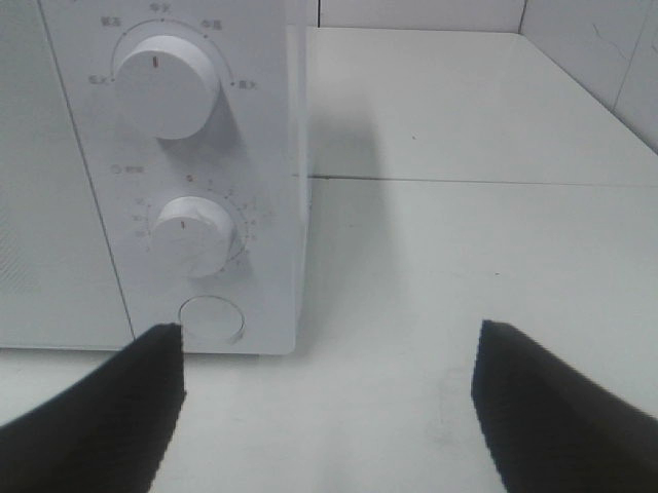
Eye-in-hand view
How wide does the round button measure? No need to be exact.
Approximately 4 cm.
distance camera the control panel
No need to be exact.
Approximately 22 cm.
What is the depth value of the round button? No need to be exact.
Approximately 29 cm.
